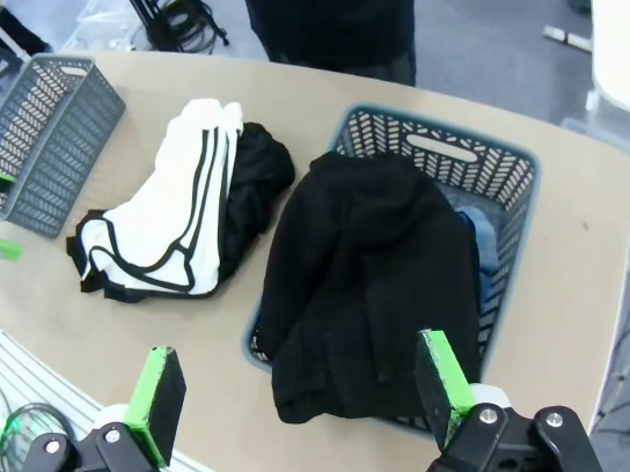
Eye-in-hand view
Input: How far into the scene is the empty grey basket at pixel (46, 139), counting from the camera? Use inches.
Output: approx. 21.2 inches
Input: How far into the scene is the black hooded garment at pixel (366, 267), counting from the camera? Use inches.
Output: approx. 13.7 inches
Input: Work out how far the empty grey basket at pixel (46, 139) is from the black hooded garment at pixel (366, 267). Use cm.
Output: approx. 52.4 centimetres
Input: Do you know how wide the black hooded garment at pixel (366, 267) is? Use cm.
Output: approx. 19.4 centimetres
